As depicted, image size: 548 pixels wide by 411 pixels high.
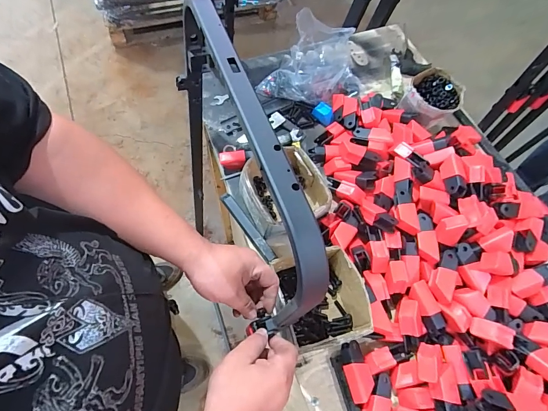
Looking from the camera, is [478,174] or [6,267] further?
[478,174]

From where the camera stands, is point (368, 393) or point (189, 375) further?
point (189, 375)

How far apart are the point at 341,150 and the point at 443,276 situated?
0.305 m

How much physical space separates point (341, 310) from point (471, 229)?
0.910 feet

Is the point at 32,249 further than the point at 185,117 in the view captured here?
No

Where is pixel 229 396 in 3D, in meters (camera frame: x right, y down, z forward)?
(-0.048, 0.202, 0.353)

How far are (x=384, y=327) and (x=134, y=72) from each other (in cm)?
183.7

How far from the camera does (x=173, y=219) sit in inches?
15.96

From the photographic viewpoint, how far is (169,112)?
1717 millimetres

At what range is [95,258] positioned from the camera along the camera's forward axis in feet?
0.974

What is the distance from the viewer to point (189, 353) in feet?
3.966

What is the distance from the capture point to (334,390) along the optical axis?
1.808 ft

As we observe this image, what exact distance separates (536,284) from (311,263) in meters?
0.479

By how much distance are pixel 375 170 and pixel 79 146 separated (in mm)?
557

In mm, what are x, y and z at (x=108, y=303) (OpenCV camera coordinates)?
(-138, 81, 271)

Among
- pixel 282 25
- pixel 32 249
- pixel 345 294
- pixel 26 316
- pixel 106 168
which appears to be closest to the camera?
pixel 26 316

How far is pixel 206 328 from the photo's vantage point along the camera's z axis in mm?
1256

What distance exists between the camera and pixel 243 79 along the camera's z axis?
391mm

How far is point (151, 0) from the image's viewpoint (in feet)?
5.583

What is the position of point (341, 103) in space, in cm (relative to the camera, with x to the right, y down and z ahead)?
(15.8, -24.0, 77.5)

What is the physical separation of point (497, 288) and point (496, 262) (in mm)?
48

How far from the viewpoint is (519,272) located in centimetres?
60.5

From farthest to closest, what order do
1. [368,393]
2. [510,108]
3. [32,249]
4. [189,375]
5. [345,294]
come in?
[189,375] → [510,108] → [345,294] → [368,393] → [32,249]
